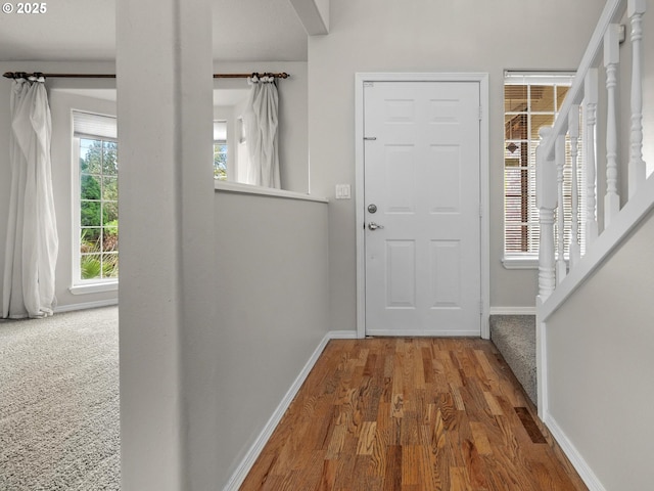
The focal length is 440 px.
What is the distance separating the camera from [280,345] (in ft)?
6.91

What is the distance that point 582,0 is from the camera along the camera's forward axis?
11.0ft

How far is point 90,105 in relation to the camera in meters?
4.83

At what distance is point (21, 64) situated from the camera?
4.61 metres

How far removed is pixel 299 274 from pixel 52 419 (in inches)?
54.2

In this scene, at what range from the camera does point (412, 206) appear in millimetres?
3434

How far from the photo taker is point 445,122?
3.40 metres

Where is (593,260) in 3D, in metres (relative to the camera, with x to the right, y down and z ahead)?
(0.92, 0.05, 1.50)

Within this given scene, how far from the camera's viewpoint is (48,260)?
4453 mm

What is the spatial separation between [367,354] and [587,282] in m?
1.72

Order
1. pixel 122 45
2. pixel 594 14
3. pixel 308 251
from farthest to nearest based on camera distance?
pixel 594 14
pixel 308 251
pixel 122 45

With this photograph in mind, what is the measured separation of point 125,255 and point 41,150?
166 inches

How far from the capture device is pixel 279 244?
6.93 ft

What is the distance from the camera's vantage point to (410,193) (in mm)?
3430

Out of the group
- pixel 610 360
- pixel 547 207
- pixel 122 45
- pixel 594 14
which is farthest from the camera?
pixel 594 14

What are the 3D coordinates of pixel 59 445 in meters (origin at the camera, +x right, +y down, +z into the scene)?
(-1.08, 0.81, 1.76)

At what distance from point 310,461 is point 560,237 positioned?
1455 mm

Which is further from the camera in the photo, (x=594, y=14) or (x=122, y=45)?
(x=594, y=14)

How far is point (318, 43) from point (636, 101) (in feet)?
8.52

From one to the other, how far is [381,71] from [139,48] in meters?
2.65

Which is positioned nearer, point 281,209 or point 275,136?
point 281,209

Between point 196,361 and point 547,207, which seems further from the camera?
point 547,207

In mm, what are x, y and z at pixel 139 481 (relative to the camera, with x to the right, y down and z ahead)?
(-476, 598, 1107)
